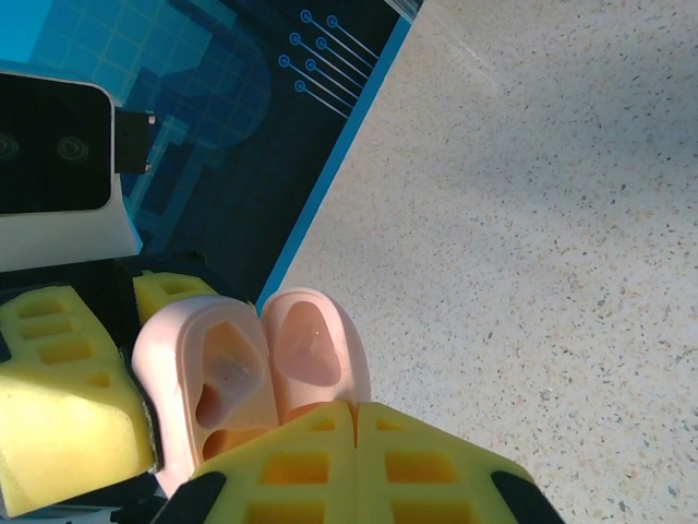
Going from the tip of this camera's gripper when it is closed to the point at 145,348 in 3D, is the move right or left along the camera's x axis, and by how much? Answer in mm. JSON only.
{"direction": "left", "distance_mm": 42}

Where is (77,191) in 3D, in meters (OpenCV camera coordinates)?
(-0.089, -0.024, 0.138)

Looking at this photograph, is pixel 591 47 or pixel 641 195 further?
pixel 591 47

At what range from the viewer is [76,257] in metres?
0.145

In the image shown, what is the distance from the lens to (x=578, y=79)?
0.358 metres

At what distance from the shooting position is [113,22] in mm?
551

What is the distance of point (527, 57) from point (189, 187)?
491 mm

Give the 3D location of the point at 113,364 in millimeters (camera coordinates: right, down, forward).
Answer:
(-52, 22, 94)

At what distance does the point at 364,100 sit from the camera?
0.701 m

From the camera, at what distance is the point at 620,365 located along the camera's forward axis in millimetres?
256

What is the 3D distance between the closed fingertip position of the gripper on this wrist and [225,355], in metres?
0.033

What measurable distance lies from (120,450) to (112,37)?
638 mm

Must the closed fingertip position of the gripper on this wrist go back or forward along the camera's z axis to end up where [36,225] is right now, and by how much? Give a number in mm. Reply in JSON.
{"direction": "forward", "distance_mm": 41}

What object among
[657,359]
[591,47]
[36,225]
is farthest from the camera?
[591,47]

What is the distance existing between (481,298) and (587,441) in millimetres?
133

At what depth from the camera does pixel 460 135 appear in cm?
45.6

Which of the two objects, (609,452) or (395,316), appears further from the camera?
(395,316)

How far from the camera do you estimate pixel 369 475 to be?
62 millimetres

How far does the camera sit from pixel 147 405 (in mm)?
84

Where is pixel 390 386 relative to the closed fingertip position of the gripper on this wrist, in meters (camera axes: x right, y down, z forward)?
(0.037, 0.079, 0.310)

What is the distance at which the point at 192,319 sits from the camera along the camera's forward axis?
3.31 inches

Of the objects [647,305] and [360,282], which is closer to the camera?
[647,305]

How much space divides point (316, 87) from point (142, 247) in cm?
37.2

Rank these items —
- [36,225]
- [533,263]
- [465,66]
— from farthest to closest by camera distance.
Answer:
[465,66], [533,263], [36,225]

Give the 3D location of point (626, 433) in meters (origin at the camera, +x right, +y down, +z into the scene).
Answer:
(0.158, 0.096, 0.241)

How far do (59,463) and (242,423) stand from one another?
3.7cm

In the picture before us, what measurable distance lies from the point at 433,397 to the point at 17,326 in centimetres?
31.3
